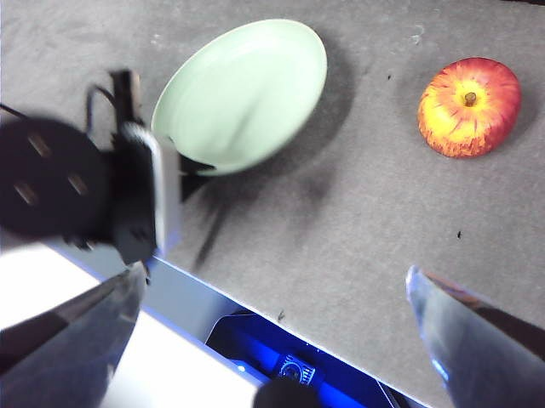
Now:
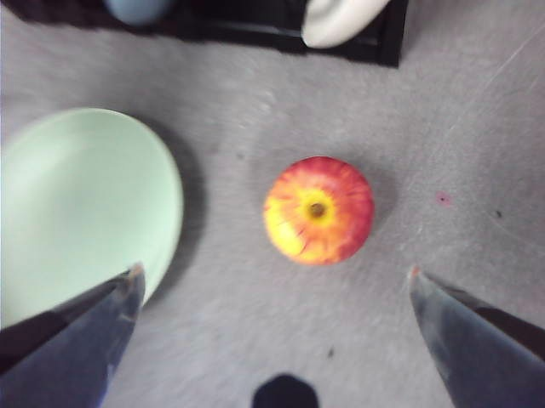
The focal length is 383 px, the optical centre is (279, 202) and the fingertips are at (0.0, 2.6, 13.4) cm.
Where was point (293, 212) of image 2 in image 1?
[449, 97]
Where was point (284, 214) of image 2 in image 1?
[440, 99]
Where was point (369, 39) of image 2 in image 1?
out of view
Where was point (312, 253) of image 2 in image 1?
[462, 132]
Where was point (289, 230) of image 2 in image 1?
[443, 112]
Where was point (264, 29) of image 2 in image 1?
out of view
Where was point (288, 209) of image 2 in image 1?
[444, 95]
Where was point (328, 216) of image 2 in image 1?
[481, 102]
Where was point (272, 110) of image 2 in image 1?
[422, 40]
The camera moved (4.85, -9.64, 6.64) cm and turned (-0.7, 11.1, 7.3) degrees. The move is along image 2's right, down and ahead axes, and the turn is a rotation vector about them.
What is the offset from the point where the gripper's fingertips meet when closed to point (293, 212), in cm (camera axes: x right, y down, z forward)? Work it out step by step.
Match in image 1: (449, 97)
Lens distortion: small
Without the rotation = (449, 97) rotated by (0.7, -11.1, -7.3) degrees = (353, 83)
Disparity in y = 83 − 212 = -129 px
Pixels from centre = 83 − 202 = -119 px
Depth = (focal length × move down − pixels from centre × move ahead) / disparity = (383 × (-9.64) − (-119) × 6.64) / (-129) = (-3692.12 − (-790.16)) / (-129) = -2901.96 / (-129) = 22.5 cm
Right of the camera = (x − centre x) × depth / focal length = (293 − 279) × 22.5 / 383 = 0.8 cm
Down from the camera = (y − centre y) × depth / focal length = (212 − 202) × 22.5 / 383 = 0.6 cm
Offset = (right, down, depth) − fingertips = (0.8, 0.6, 22.5) − (0.0, 2.6, 13.4) = (0.8, -2.0, 9.1) cm
Between the fingers? no
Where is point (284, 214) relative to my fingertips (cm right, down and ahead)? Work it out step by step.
Match in image 1: (440, 99)
Lens distortion: small
Without the rotation = (440, 99) rotated by (0.7, -11.1, -7.3) degrees = (345, 86)
Disparity in y = 86 − 214 = -128 px
Pixels from centre = 86 − 202 = -116 px
Depth = (focal length × move down − pixels from centre × move ahead) / disparity = (383 × (-9.64) − (-116) × 6.64) / (-128) = (-3692.12 − (-770.24)) / (-128) = -2921.88 / (-128) = 22.8 cm
Right of the camera = (x − centre x) × depth / focal length = (284 − 279) × 22.8 / 383 = 0.3 cm
Down from the camera = (y − centre y) × depth / focal length = (214 − 202) × 22.8 / 383 = 0.7 cm
Offset = (right, down, depth) − fingertips = (0.3, 0.7, 22.8) − (0.0, 2.6, 13.4) = (0.3, -1.9, 9.4) cm
Between the fingers? no
